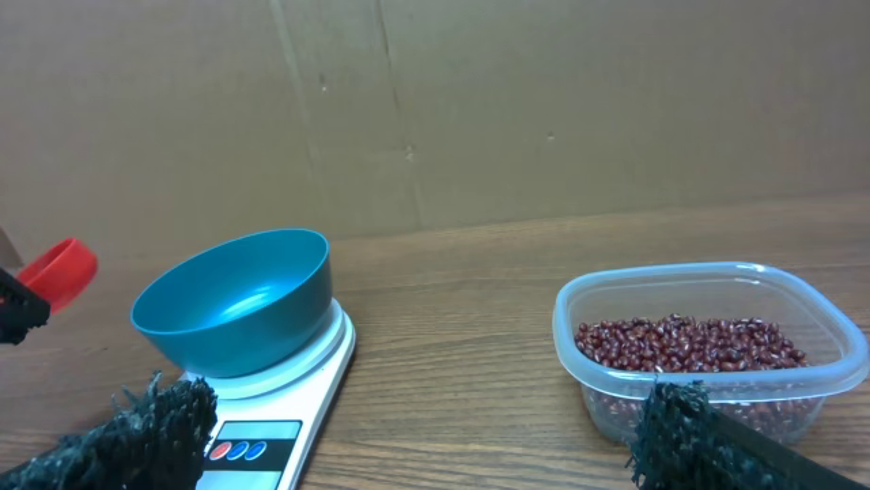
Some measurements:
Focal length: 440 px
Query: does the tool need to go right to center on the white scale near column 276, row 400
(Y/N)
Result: N
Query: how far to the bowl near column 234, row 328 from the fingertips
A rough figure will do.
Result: 261 millimeters
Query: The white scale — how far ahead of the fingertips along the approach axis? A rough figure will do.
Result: 189 millimeters
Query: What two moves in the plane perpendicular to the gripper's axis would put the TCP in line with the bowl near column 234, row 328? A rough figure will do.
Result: 142 millimeters left / 115 millimeters down
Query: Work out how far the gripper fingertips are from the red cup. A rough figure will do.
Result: 340 millimeters
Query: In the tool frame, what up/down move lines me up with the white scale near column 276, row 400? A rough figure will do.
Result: 184 millimeters down
